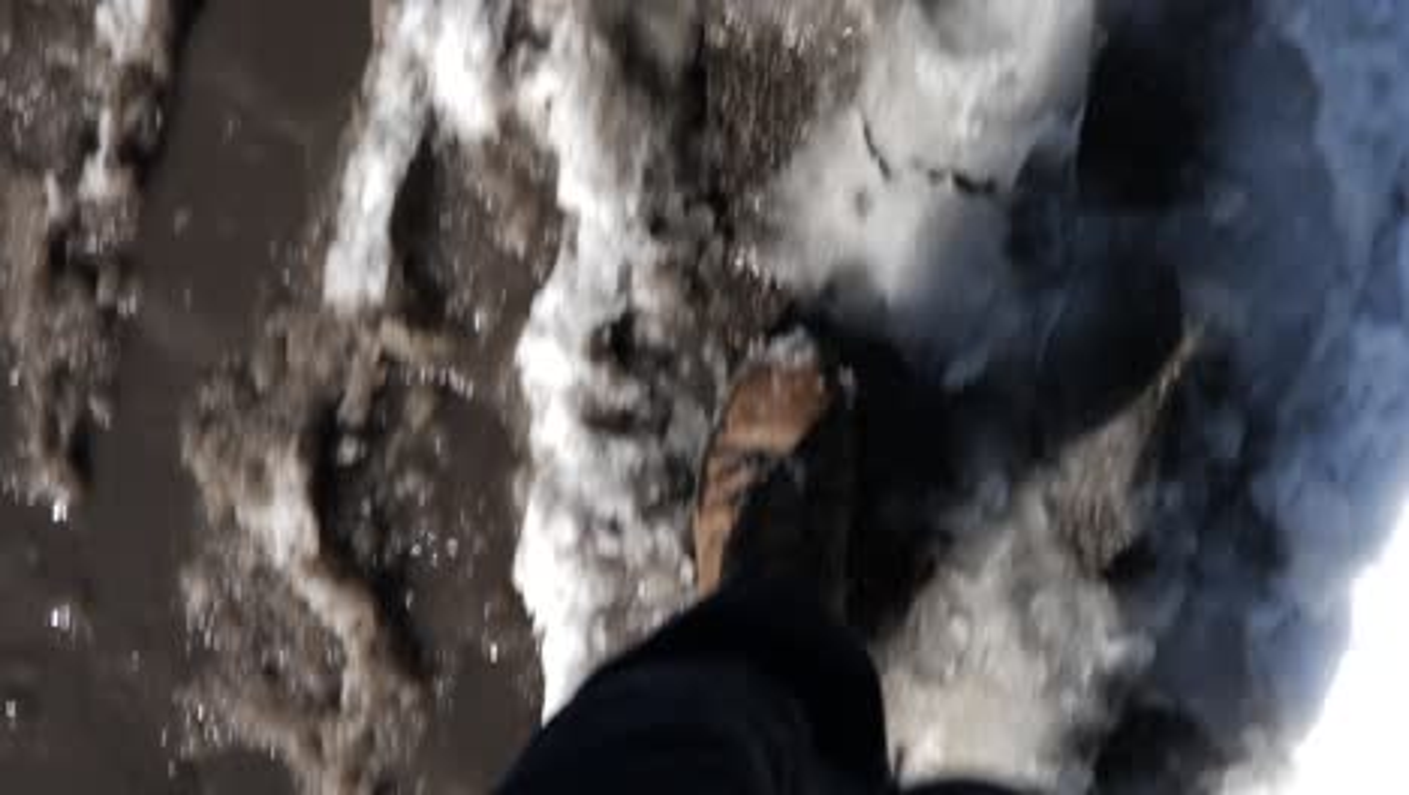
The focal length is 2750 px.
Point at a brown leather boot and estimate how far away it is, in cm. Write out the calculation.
Position in the image: (781, 474)
Edge pixels: (766, 576), (799, 332)
Size in the image = √((799 - 766)² + (576 - 332)²) = 246 px
Physical size ≈ 20.0 cm
Depth = focal length · physical size / size in the image = 2750 · 20.0 / 246 = 223.6 cm
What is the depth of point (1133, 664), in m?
2.254
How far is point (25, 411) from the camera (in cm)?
244.2
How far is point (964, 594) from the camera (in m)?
2.292
